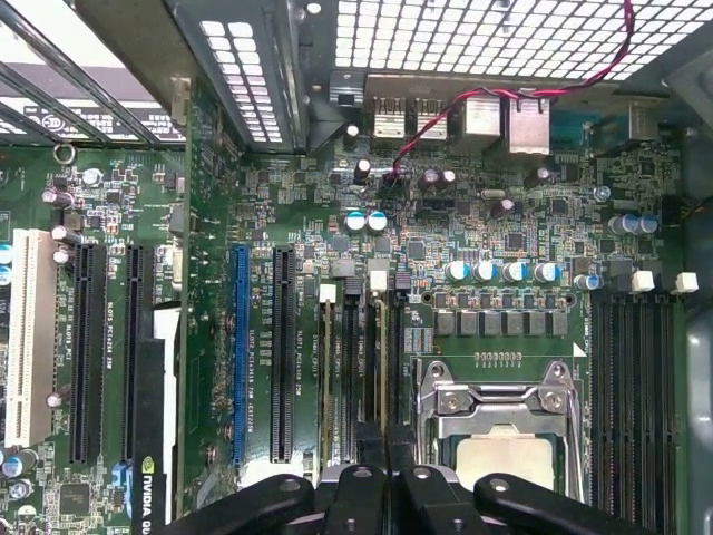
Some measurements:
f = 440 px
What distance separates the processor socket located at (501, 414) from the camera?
Around 19 centimeters.
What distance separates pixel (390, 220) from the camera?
Around 20 centimeters.
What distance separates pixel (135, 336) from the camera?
Around 19 centimeters.
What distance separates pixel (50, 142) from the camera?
Around 18 centimeters.
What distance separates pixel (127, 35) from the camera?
Around 10 centimeters.
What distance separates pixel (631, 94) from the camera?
Around 18 centimeters.
